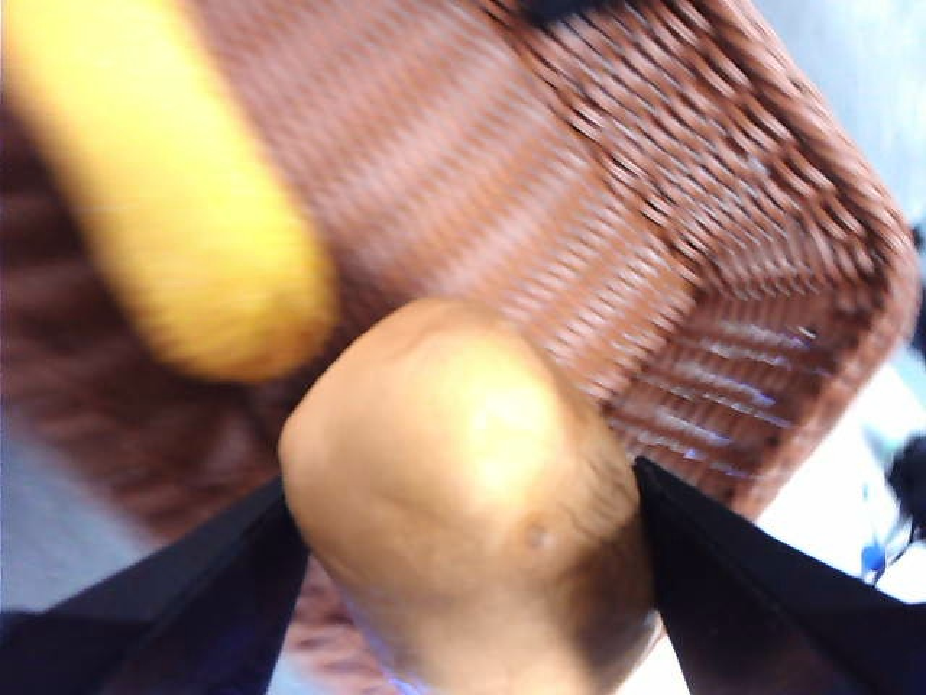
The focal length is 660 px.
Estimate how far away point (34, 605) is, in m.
0.216
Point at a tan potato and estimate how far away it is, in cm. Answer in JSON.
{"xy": [460, 491], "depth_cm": 8.7}
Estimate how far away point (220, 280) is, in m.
0.199
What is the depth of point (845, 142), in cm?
21.9
